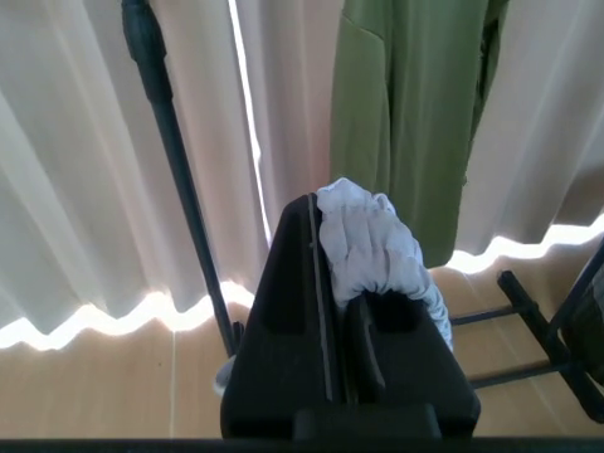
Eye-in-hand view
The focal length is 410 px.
Input: Is the spot at pixel <590, 329> less than 440 millimeters away from where the picture was taken?
Output: No.
Input: Is the spot at pixel <122, 349> less than 500 millimeters away from where the picture was taken?
Output: No.
Input: Is the spot at pixel <561, 326> less than 2000 millimeters away from where the picture was taken?
Output: Yes.
Input: Is the spot at pixel <141, 164> less than 900 millimeters away from where the picture was taken?
Output: Yes.
